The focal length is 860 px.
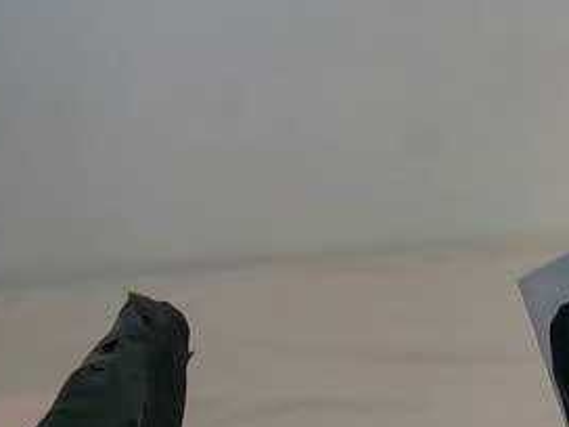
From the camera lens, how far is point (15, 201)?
0.879 meters

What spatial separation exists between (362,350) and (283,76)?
0.938ft

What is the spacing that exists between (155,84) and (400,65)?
251mm

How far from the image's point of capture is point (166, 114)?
2.848ft

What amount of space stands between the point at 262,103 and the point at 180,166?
107 millimetres

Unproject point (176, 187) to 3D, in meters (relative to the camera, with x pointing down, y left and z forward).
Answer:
(-0.027, 0.114, 0.904)

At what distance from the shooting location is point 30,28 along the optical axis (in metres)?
0.815

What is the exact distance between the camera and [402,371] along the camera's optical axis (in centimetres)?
80.5

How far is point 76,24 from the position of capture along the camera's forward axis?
0.820 m

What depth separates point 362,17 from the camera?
0.862 metres

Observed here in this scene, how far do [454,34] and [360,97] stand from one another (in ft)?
0.376

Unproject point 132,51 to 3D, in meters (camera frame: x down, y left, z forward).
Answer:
(-0.157, 0.148, 0.837)

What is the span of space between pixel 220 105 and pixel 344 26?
147 mm

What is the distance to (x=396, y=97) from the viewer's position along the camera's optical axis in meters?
0.904

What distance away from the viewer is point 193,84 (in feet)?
2.823

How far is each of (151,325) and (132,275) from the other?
2.816 ft

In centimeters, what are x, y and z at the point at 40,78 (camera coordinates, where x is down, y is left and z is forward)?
(-13.0, 23.7, 83.3)

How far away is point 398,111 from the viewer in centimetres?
91.2
